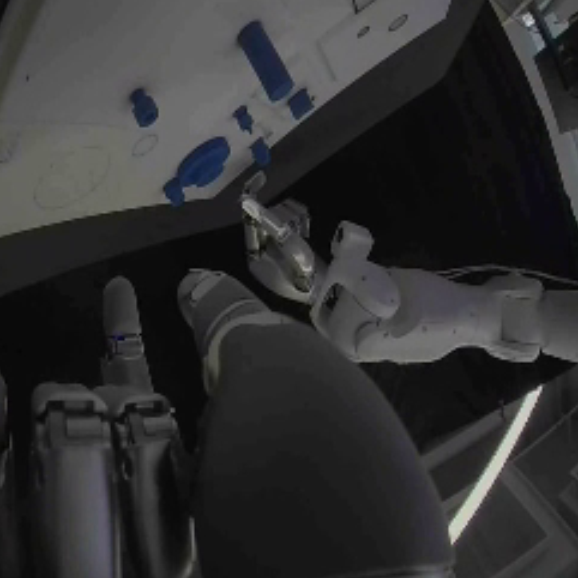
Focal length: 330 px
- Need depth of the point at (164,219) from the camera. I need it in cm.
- roughly 42.7cm
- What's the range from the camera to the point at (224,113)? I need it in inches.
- roughly 11.0in
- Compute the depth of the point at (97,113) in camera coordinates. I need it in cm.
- roughly 14.3cm
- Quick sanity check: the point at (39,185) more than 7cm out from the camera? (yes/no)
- yes
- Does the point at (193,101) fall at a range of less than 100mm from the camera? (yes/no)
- no
